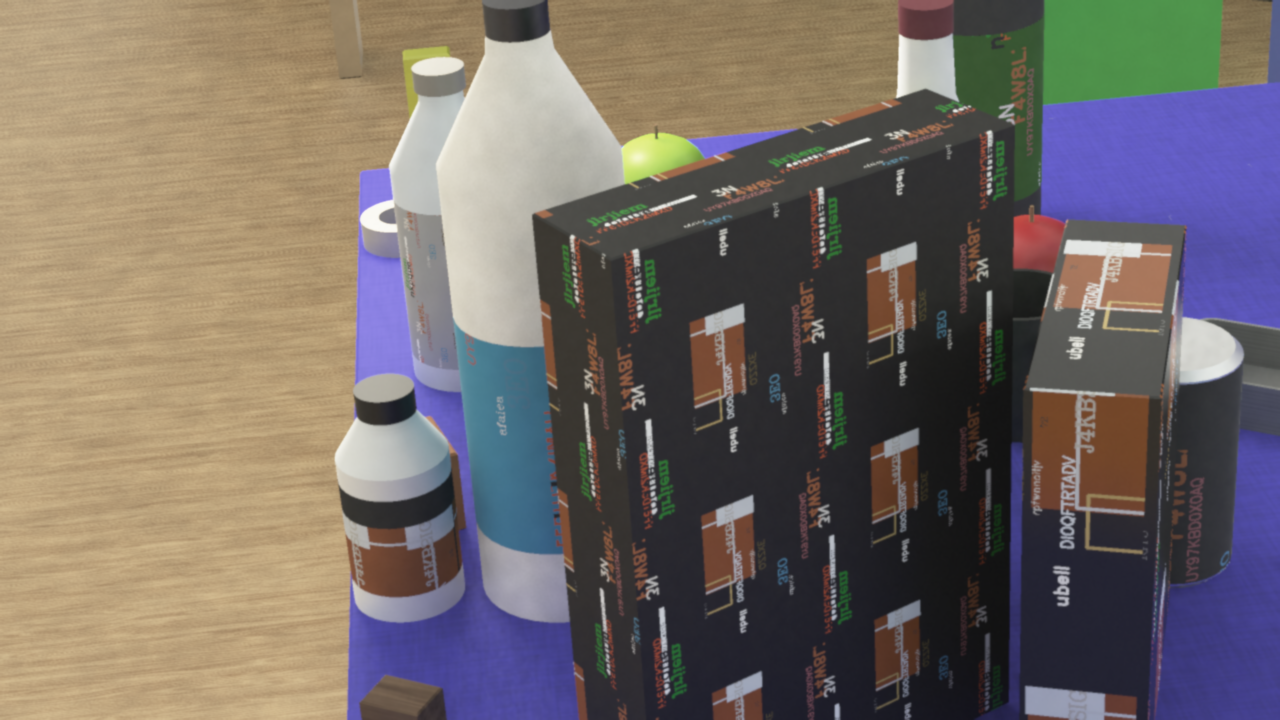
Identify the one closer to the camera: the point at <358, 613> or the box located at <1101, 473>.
box located at <1101, 473>

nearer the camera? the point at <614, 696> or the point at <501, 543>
point at <614, 696>

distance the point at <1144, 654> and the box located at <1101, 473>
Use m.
0.088

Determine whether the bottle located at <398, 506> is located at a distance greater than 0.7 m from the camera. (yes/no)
Yes

